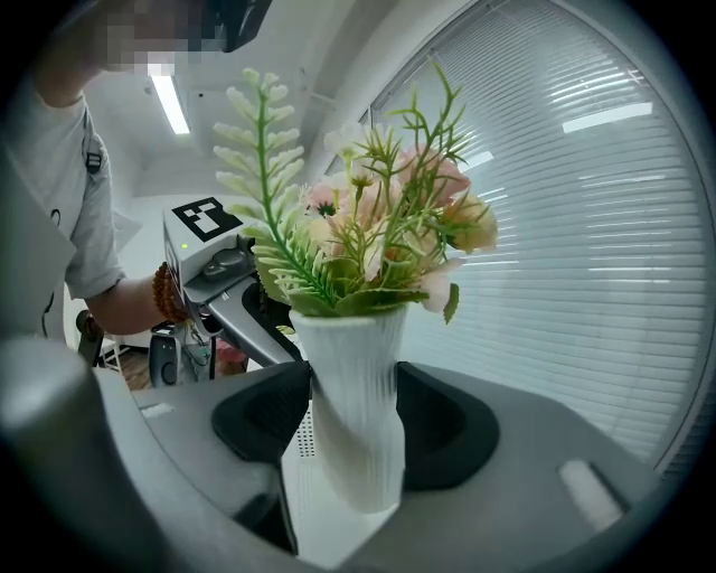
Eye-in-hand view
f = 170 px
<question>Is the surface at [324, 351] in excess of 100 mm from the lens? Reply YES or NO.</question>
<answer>NO</answer>
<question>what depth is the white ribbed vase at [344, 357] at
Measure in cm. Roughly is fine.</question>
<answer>8 cm</answer>
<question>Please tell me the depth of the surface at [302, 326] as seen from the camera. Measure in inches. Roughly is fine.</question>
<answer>3 in</answer>
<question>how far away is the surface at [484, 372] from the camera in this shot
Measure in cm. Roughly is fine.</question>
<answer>38 cm</answer>
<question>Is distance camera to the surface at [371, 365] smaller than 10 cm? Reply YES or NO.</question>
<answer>YES</answer>
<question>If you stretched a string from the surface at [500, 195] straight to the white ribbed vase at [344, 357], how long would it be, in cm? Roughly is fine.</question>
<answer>53 cm</answer>
